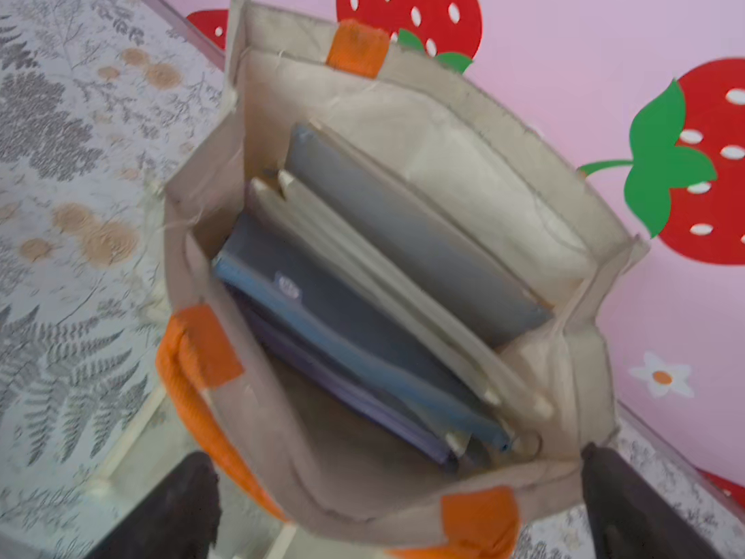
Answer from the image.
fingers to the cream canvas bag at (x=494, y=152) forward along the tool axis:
27 centimeters.
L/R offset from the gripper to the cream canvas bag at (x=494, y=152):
Right 7 centimeters.
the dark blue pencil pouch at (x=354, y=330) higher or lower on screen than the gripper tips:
Higher.
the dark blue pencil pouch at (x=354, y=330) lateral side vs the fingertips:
Left.
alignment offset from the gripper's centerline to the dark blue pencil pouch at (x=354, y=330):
Left 3 centimeters, down 10 centimeters.
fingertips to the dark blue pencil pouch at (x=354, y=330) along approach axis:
17 centimeters.
